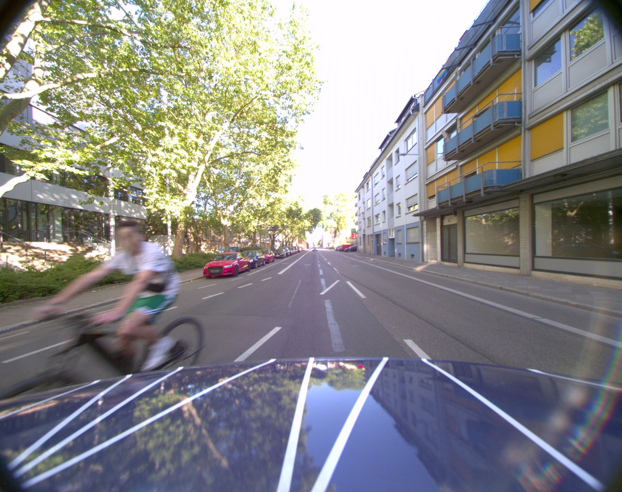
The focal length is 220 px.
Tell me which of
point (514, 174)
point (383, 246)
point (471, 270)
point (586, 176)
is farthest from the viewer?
point (383, 246)

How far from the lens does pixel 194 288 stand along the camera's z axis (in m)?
9.98

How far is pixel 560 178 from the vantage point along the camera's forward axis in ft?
22.7

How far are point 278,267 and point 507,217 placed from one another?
16.1 metres

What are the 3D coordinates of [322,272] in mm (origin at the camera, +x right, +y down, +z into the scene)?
(665, 1512, 13562)

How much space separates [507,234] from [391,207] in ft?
46.0

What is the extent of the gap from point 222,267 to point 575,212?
2047 centimetres

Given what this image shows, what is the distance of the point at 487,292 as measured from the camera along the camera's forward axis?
7792mm

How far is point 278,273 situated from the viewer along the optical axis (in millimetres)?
14111

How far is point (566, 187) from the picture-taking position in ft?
24.7

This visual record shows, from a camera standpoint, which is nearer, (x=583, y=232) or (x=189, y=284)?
(x=189, y=284)

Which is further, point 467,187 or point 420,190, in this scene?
point 420,190

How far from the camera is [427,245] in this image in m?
16.9

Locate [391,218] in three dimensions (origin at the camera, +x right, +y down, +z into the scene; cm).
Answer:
(931, -354, 2585)

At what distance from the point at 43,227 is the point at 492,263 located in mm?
32671

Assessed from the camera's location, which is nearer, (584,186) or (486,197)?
(584,186)

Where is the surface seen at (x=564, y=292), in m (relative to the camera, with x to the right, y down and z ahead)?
(7.88, 1.36, 6.82)

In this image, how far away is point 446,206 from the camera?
1209 centimetres

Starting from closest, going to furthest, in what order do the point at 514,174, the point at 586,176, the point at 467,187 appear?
1. the point at 586,176
2. the point at 514,174
3. the point at 467,187

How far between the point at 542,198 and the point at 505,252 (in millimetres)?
5450

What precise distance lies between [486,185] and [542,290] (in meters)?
4.50

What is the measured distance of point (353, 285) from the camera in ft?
29.8

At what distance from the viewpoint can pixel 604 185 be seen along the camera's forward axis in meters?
6.60
